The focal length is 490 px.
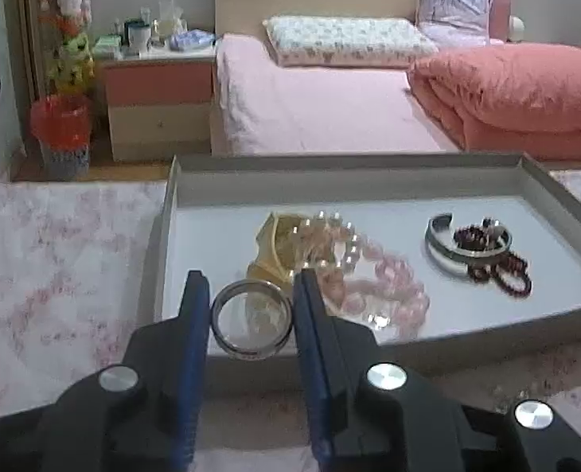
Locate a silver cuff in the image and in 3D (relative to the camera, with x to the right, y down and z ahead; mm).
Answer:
[446, 241], at (118, 6, 358)

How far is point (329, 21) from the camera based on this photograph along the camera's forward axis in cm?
189.9

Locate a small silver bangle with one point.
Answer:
(252, 321)

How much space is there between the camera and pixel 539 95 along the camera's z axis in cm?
110.7

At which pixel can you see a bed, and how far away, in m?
(334, 110), 1.390 m

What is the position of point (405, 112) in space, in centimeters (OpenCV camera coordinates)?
(34.9, -36.2, 141.0)

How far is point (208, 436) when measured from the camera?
21.7 cm

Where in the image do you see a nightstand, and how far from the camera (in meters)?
(159,94), 1.814 meters

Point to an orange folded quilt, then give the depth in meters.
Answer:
(533, 106), 1.100 meters

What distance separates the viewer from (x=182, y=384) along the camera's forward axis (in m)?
0.082

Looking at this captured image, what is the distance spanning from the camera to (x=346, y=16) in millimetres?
2016

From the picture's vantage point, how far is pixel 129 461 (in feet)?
0.228

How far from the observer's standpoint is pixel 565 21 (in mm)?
2275

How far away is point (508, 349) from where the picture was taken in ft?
0.834

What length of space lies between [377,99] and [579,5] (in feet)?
5.904

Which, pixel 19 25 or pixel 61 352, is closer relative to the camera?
pixel 61 352

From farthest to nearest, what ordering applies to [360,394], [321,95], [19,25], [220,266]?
[19,25], [321,95], [220,266], [360,394]

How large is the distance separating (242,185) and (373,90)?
1276 mm

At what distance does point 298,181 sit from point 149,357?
12.43 inches

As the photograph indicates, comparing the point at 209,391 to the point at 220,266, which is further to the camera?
the point at 220,266

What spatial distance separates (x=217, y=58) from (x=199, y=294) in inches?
71.94

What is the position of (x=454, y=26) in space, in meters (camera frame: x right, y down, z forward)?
(0.769, -0.927, 1.998)
